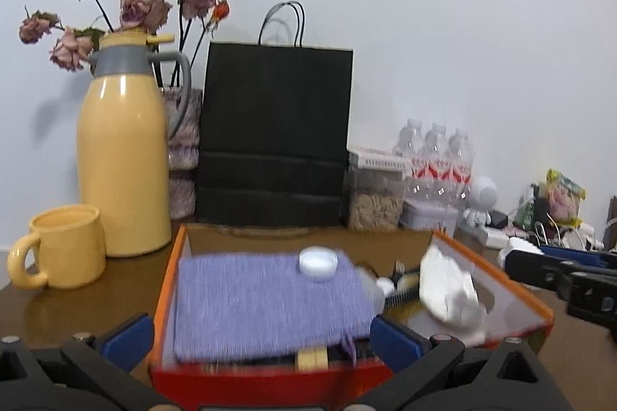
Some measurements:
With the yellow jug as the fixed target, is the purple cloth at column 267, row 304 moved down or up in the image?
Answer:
Up
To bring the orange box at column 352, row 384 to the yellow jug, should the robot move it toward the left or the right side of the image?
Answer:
Left
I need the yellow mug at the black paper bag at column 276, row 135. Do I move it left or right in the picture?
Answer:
Right
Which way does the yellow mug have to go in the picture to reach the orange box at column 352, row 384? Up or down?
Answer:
Down
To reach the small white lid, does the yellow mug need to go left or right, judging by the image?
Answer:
Right
